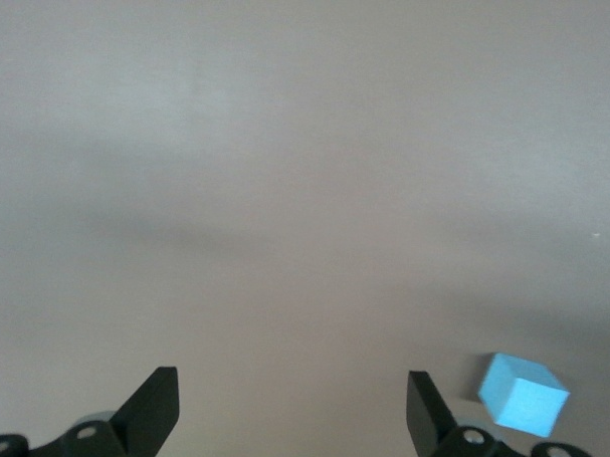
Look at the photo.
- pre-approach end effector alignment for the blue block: 23.6 centimeters right; 12.7 centimeters down
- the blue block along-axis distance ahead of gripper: 25.2 centimeters
